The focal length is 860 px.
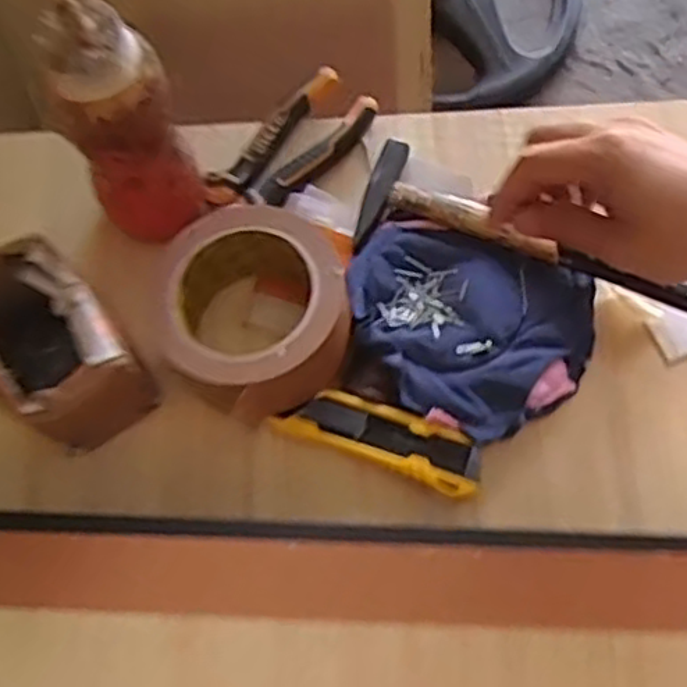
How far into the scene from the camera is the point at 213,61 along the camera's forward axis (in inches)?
42.26

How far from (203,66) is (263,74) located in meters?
0.074

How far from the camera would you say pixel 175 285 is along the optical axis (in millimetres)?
475

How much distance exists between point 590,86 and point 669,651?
116.8cm

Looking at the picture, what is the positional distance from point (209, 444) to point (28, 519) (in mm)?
103

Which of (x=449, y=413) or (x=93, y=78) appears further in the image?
(x=449, y=413)

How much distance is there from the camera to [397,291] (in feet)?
1.667

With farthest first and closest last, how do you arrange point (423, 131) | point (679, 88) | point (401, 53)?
point (679, 88)
point (401, 53)
point (423, 131)

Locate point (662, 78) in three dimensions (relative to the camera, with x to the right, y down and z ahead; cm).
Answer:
(52.8, -43.9, 141.2)

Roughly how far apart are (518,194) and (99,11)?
0.218m

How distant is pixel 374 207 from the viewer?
0.523m

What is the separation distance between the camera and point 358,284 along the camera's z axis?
1.652ft

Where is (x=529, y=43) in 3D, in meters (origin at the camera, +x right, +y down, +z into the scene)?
(0.310, -0.501, 1.429)

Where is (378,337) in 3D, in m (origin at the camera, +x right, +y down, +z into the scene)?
(0.020, -0.004, 0.482)

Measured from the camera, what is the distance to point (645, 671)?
1.368ft

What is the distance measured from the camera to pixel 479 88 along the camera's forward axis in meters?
1.392

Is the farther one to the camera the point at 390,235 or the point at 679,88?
the point at 679,88

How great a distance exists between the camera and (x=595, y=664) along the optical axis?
41.8cm

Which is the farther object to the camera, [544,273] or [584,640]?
[544,273]

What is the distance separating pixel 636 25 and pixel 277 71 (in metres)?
0.702

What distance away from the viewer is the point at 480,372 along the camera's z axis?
0.482m

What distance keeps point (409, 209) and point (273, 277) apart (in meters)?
0.093

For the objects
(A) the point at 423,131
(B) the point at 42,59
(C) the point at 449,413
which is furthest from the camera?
(A) the point at 423,131
